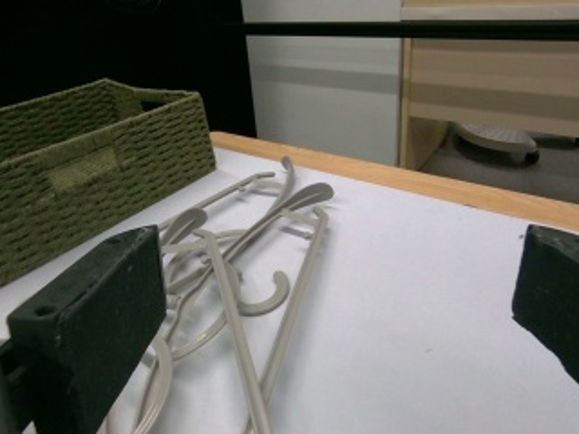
Question: Which of these is closer to the viewer: the surface at (91, 64) or the basket at pixel (38, 181)?
Answer: the basket at pixel (38, 181)

Question: Would you say the surface at (574, 404) sits under 40 cm away from the camera?
Answer: yes

Question: Is the surface at (541, 277) nearer to the point the photo was taken from than the surface at (288, 91)?
Answer: yes

Question: Which of these two is further from the camera: the surface at (500, 198), the surface at (221, 163)?
Answer: the surface at (221, 163)

Question: How far is the surface at (174, 183) from where the picture was taken? A rough figure will do.
Answer: 57 cm

Question: For the log: distance between the basket at pixel (38, 181) and the surface at (91, 64)? A rough figure will do.
Answer: 87 cm

